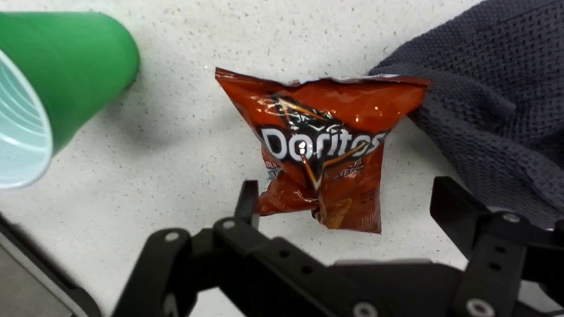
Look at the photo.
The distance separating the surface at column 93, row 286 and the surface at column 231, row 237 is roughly 41 centimeters.
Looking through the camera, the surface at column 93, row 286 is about 41 centimeters away.
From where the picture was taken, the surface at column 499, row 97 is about 21 centimeters away.
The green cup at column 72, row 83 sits 17 centimeters from the camera.
